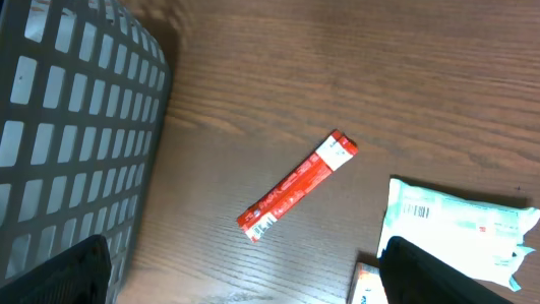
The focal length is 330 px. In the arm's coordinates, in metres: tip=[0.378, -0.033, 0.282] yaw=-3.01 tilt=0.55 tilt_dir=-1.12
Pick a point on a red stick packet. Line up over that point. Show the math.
Red stick packet: pixel (336, 152)
Spot straight below the gripper: (289, 183)
Gap right in the picture ≈ 0.051 m
Gap up in the picture ≈ 0.036 m
Picture right, in the arm's axes = (cos(yaw), sin(yaw)) = (cos(-3.01), sin(-3.01)) = (-0.991, -0.131)
Picture up, in the arm's axes = (-sin(yaw), cos(yaw)) = (0.131, -0.991)
Move = gap right × picture right + gap up × picture up = 0.051 × (-0.991, -0.131) + 0.036 × (0.131, -0.991) = (-0.046, -0.042) m
New position = tip + move = (0.378, -0.033) + (-0.046, -0.042) = (0.332, -0.075) m
Length of the move = √((-0.046)² + (-0.042)²) = 0.062 m
Lined up already (within 0.02 m)? 0.062 ≥ 0.02, so no
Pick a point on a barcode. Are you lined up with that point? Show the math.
Barcode: pixel (415, 209)
Spot straight below the gripper: (289, 183)
Gap right in the picture ≈ 0.128 m
Gap up in the picture ≈ -0.023 m
Picture right, in the arm's axes = (cos(yaw), sin(yaw)) = (cos(-3.01), sin(-3.01)) = (-0.991, -0.131)
Picture up, in the arm's axes = (-sin(yaw), cos(yaw)) = (0.131, -0.991)
Move = gap right × picture right + gap up × picture up = 0.128 × (-0.991, -0.131) + (-0.023) × (0.131, -0.991) = (-0.130, 0.006) m
New position = tip + move = (0.378, -0.033) + (-0.130, 0.006) = (0.248, -0.027) m
Length of the move = √((-0.130)² + 0.006²) = 0.130 m
Lined up (within 0.02 m)? 0.130 ≥ 0.02, so no
